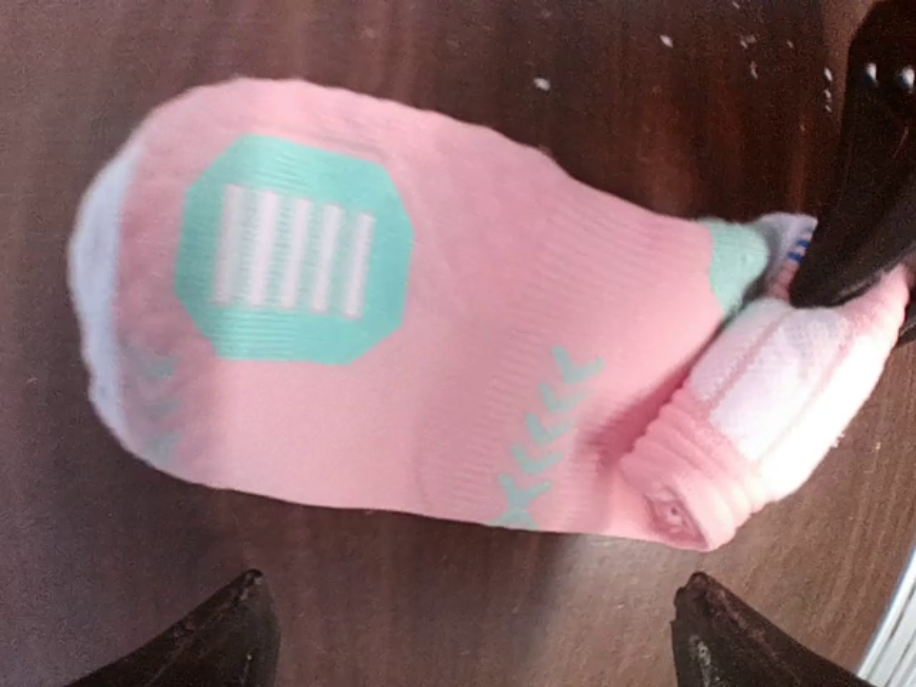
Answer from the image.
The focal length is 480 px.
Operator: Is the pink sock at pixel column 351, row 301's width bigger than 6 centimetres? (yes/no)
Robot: Yes.
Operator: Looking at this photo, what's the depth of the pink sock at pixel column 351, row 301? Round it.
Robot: Approx. 11 centimetres.
